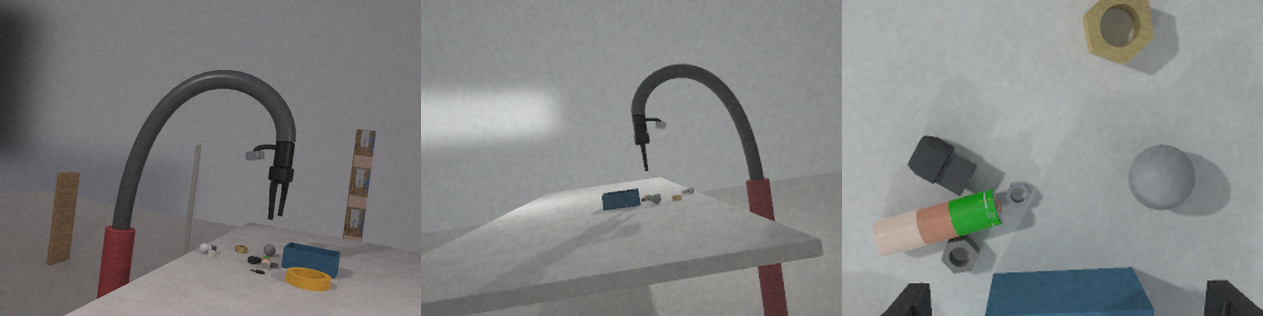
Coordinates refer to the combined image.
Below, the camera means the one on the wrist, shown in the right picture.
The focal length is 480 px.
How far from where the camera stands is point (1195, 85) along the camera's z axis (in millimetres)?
275

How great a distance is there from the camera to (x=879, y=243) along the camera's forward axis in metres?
0.261

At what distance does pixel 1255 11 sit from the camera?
27.0 cm

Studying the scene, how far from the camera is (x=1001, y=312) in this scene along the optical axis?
23.7 centimetres

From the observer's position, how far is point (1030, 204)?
0.282 meters

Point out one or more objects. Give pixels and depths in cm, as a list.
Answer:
- nut (1014, 200): 27.7 cm
- plug (942, 164): 25.8 cm
- battery (937, 222): 26.0 cm
- ball (1161, 177): 24.7 cm

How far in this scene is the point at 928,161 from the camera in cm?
25.7
